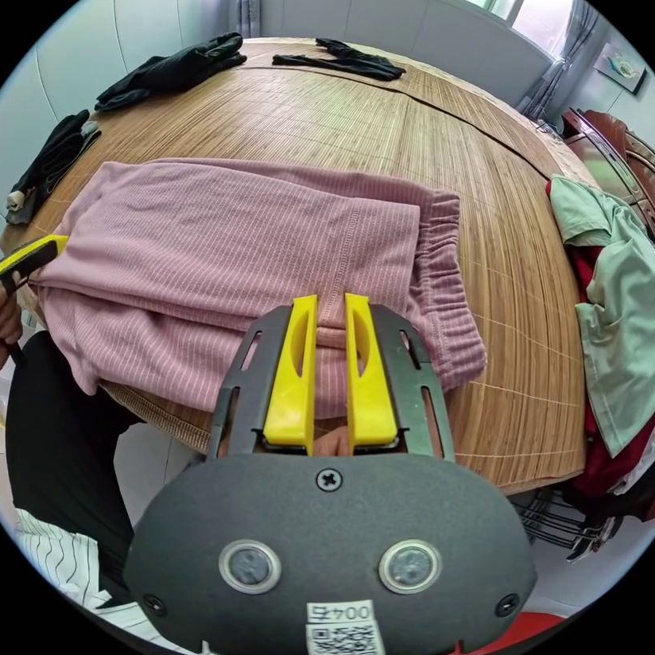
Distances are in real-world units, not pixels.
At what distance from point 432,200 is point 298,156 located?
175 millimetres

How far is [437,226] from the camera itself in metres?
0.171

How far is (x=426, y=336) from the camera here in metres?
0.149

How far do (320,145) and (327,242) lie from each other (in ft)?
0.618

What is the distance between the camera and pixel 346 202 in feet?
0.585

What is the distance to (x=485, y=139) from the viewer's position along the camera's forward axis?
325 millimetres

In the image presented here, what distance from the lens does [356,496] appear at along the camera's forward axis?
43 mm

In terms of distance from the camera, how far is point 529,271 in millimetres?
225

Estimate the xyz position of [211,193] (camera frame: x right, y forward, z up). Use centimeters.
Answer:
(-11.4, 17.3, 12.7)

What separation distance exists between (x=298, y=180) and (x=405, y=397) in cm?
21.8

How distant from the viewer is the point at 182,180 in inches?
6.82

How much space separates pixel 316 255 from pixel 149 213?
0.185m

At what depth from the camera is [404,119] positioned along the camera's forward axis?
28.7 centimetres

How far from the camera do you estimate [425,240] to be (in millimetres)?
176

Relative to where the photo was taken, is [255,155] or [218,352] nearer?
[218,352]

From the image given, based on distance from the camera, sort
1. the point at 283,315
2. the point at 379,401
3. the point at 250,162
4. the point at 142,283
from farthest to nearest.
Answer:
the point at 250,162 > the point at 142,283 > the point at 283,315 > the point at 379,401

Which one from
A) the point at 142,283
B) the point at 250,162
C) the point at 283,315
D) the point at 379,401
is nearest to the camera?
the point at 379,401

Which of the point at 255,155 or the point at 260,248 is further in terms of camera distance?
the point at 255,155

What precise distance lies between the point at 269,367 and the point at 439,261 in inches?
6.15

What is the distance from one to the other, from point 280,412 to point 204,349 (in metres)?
0.103

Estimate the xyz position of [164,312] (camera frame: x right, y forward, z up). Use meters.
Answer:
(-0.127, 0.145, 0.009)

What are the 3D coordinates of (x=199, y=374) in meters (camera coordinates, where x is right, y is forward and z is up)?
(-0.090, 0.140, -0.034)

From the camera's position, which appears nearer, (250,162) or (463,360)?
(463,360)
